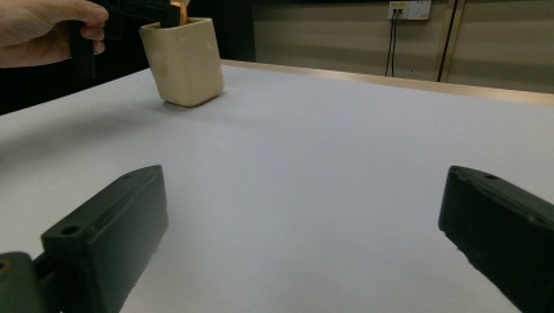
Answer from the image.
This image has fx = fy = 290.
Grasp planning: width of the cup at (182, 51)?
9.6 cm wide.
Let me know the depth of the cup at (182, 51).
About 36.4 cm.
